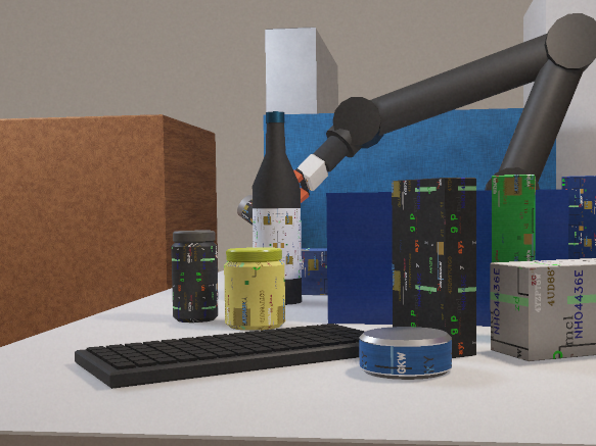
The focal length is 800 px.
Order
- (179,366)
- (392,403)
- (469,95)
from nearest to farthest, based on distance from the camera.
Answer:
(392,403) → (179,366) → (469,95)

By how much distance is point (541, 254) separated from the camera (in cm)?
97.1

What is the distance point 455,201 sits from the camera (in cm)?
78.4

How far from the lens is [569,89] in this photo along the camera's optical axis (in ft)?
5.14

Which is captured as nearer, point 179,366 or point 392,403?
point 392,403

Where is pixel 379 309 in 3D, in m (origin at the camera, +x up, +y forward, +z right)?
(-0.112, 1.018, 0.105)

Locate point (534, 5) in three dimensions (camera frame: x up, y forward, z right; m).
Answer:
(0.740, 2.717, 0.803)

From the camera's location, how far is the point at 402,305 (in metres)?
0.85

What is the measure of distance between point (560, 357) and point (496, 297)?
3.45 inches

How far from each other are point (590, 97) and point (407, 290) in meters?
1.85

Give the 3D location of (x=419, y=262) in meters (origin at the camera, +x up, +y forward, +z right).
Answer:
(-0.041, 0.820, 0.126)

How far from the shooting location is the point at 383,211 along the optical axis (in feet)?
3.33

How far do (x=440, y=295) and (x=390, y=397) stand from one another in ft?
0.60

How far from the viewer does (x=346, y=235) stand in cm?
102.5

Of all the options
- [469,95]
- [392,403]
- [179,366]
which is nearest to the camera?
[392,403]

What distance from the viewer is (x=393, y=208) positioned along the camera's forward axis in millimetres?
863

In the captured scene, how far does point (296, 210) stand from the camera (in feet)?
4.09

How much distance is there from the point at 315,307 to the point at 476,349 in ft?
1.31

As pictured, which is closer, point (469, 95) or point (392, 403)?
point (392, 403)

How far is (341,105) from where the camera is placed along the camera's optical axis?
1.76 m

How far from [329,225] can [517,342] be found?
327 millimetres

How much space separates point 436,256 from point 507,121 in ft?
5.61
